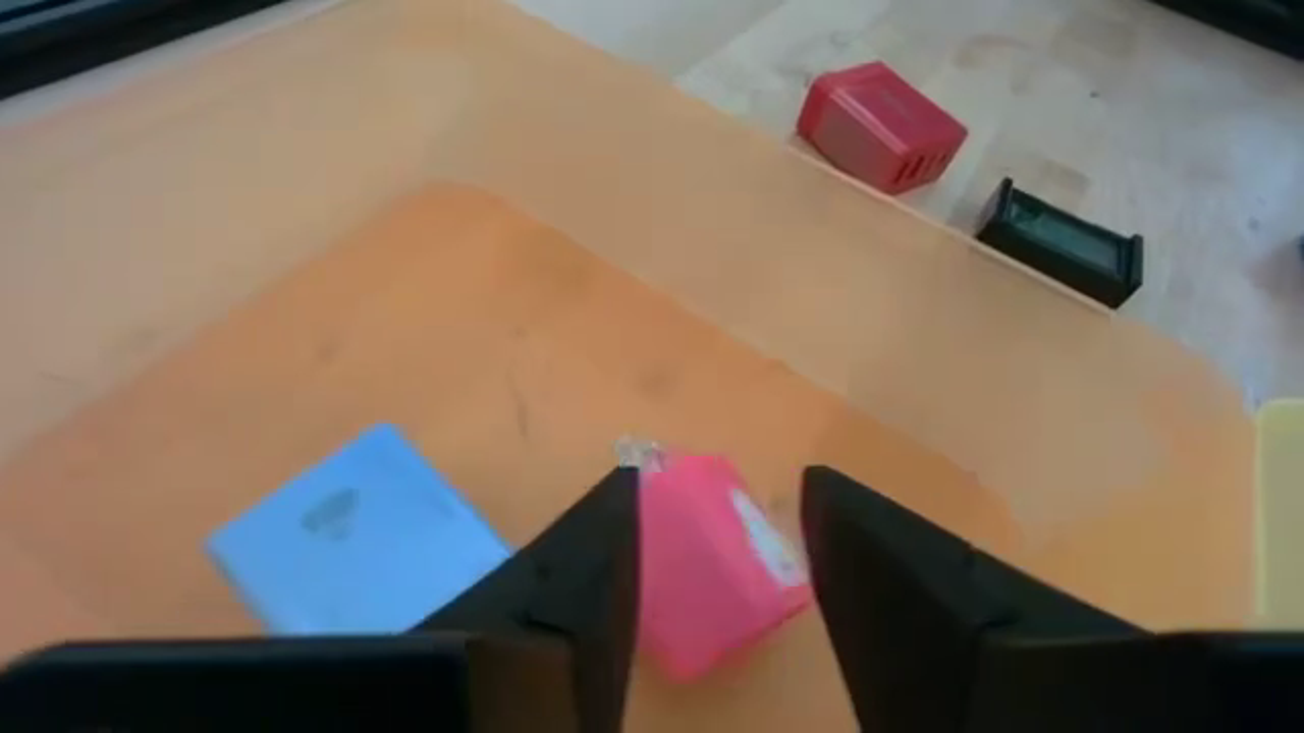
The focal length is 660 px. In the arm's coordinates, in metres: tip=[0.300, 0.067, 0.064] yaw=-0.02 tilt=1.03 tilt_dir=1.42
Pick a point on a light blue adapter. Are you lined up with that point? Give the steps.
Light blue adapter: at (359, 540)
Where the gripper would land if lowered vertically: (672, 569)
Gap right in the image ≈ -0.064 m
Gap up in the image ≈ 0.005 m
Image right, in the arm's axes = (cos(yaw), sin(yaw)) = (cos(-0.02), sin(-0.02)) = (1.000, -0.020)
Image up, in the arm's axes = (-sin(yaw), cos(yaw)) = (0.020, 1.000)
Move = gap right · image right + gap up · image up = -0.064 · (1.000, -0.020) + 0.005 · (0.020, 1.000) = (-0.064, 0.006) m
Target = tip + move = (0.300, 0.067) + (-0.064, 0.006) = (0.236, 0.073) m
Distance to move = √((-0.064)² + 0.006²) = 0.064 m
Lined up (within 0.02 m)? 0.064 ≥ 0.02, so no
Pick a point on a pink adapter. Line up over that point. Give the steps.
Pink adapter: at (701, 560)
Where the gripper would land if lowered vertically: (672, 569)
Gap right in the image ≈ 0.007 m
Gap up in the image ≈ 0.002 m
Image right, in the arm's axes = (cos(yaw), sin(yaw)) = (cos(-0.02), sin(-0.02)) = (1.000, -0.020)
Image up, in the arm's axes = (-sin(yaw), cos(yaw)) = (0.020, 1.000)
Move = gap right · image right + gap up · image up = 0.007 · (1.000, -0.020) + 0.002 · (0.020, 1.000) = (0.007, 0.002) m
Target = tip + move = (0.300, 0.067) + (0.007, 0.002) = (0.307, 0.069) m
Distance to move = √(0.007² + 0.002²) = 0.007 m
Lined up to begin with (within 0.02 m)? 0.007 < 0.02, so yes
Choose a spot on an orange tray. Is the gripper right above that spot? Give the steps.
Orange tray: at (979, 387)
Where the gripper would land if lowered vertically: (672, 569)
Gap right in the image ≈ 0.094 m
Gap up in the image ≈ 0.063 m
Image right, in the arm's axes = (cos(yaw), sin(yaw)) = (cos(-0.02), sin(-0.02)) = (1.000, -0.020)
Image up, in the arm's axes = (-sin(yaw), cos(yaw)) = (0.020, 1.000)
Move = gap right · image right + gap up · image up = 0.094 · (1.000, -0.020) + 0.063 · (0.020, 1.000) = (0.095, 0.061) m
Target = tip + move = (0.300, 0.067) + (0.095, 0.061) = (0.395, 0.128) m
Distance to move = √(0.095² + 0.061²) = 0.113 m
Lined up (within 0.02 m)? 0.113 ≥ 0.02, so no
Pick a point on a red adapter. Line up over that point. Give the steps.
Red adapter: at (879, 123)
Where the gripper would land if lowered vertically: (672, 569)
Gap right in the image ≈ 0.090 m
Gap up in the image ≈ 0.196 m
Image right, in the arm's axes = (cos(yaw), sin(yaw)) = (cos(-0.02), sin(-0.02)) = (1.000, -0.020)
Image up, in the arm's axes = (-sin(yaw), cos(yaw)) = (0.020, 1.000)
Move = gap right · image right + gap up · image up = 0.090 · (1.000, -0.020) + 0.196 · (0.020, 1.000) = (0.094, 0.194) m
Target = tip + move = (0.300, 0.067) + (0.094, 0.194) = (0.394, 0.261) m
Distance to move = √(0.094² + 0.194²) = 0.216 m
Lined up to begin with (within 0.02 m)? 0.216 ≥ 0.02, so no
